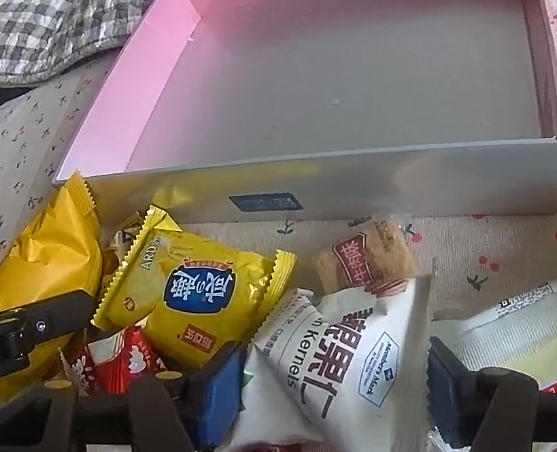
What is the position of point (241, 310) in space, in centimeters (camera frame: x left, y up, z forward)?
(1.4, -3.3, 19.4)

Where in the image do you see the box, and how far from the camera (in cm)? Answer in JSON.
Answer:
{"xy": [335, 180], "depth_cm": 19.9}

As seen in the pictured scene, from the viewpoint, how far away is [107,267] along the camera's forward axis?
0.262m

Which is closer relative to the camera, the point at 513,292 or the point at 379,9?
the point at 513,292

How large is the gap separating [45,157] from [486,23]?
0.348 meters

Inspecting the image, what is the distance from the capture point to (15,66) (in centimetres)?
48.8

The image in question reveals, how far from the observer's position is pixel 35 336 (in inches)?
7.08

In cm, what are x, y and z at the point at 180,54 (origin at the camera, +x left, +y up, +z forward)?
(7.5, 12.8, 36.0)

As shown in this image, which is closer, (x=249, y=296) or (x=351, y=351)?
(x=351, y=351)

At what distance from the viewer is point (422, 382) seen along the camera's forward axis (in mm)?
121

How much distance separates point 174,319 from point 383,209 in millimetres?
97

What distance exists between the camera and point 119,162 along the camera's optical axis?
12.12 inches

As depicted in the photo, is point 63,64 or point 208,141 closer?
point 208,141

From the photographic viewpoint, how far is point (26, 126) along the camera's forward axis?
0.450 meters

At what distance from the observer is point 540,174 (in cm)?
16.5

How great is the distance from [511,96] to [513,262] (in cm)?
9.1

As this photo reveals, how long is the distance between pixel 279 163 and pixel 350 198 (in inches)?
1.29

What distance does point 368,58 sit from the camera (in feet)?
0.905
